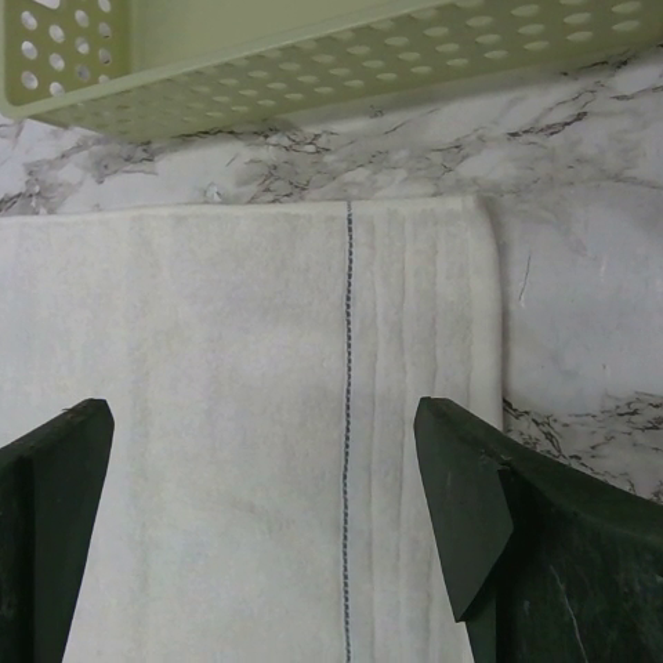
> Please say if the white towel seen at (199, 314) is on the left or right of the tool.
left
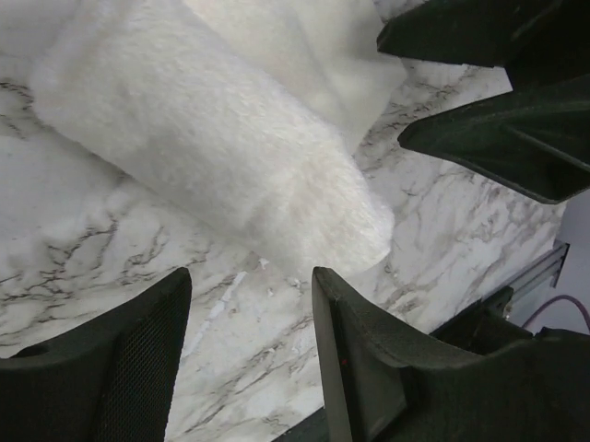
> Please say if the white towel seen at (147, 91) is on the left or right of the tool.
left
